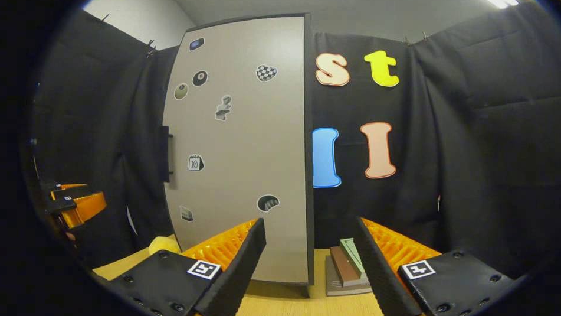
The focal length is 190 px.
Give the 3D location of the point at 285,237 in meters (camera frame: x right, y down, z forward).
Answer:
(0.005, 0.201, 0.388)

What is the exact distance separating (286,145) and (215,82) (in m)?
0.230

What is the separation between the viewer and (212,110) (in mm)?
383

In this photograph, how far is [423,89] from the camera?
27.34 inches

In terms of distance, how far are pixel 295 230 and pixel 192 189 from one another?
0.844 ft

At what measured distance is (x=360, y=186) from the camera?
838 millimetres

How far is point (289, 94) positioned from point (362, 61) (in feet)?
2.400

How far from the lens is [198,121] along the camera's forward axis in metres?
0.387

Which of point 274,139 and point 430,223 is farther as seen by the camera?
point 430,223

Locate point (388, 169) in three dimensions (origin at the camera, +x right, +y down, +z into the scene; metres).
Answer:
(0.523, 0.072, 0.809)

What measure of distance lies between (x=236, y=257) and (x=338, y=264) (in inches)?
21.77

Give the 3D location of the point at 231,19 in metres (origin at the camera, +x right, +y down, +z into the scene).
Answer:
(-0.160, -0.425, 0.376)

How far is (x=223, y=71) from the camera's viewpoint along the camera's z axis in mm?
376

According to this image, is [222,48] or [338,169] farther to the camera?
[338,169]

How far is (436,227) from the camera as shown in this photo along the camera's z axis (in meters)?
0.593

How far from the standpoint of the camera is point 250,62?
0.367 meters

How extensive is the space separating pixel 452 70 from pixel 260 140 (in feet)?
3.003

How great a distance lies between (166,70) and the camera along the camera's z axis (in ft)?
3.076

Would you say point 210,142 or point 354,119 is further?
point 354,119

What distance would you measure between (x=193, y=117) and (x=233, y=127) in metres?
0.107

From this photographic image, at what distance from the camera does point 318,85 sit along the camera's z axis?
0.819 metres
